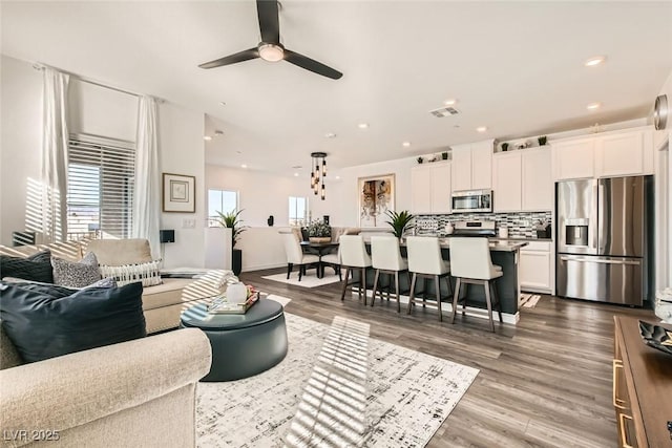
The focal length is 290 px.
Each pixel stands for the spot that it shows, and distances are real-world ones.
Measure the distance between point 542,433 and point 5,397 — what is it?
88.4 inches

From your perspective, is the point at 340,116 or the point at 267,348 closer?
the point at 267,348

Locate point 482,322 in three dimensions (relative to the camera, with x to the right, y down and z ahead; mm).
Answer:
(1715, 1155, 3436)

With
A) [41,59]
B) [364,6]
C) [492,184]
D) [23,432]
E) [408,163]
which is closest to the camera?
[23,432]

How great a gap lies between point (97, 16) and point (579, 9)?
3.62 metres

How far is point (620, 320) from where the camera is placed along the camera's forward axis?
5.75 ft

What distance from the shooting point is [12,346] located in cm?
98

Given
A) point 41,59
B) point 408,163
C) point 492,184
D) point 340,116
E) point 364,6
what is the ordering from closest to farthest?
point 364,6 → point 41,59 → point 340,116 → point 492,184 → point 408,163

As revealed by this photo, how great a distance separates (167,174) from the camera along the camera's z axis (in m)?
3.91

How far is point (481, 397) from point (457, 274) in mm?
1629

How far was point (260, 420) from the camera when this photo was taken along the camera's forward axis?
5.65 feet

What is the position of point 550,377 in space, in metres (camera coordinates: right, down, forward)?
(1.61, 1.15, 2.21)

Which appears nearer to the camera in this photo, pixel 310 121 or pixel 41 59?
pixel 41 59

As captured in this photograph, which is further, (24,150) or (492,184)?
(492,184)

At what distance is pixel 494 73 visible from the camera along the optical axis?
121 inches

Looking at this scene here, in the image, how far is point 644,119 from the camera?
4344mm

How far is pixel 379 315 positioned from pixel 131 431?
3111mm

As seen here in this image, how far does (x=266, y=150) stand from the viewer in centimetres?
629

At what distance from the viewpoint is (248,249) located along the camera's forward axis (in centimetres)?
755

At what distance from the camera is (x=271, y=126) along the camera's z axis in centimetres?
475

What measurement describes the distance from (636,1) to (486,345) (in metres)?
2.90

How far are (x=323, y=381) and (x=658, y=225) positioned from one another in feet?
15.7

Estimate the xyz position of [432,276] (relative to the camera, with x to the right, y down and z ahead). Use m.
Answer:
(1.20, 0.65, 3.65)
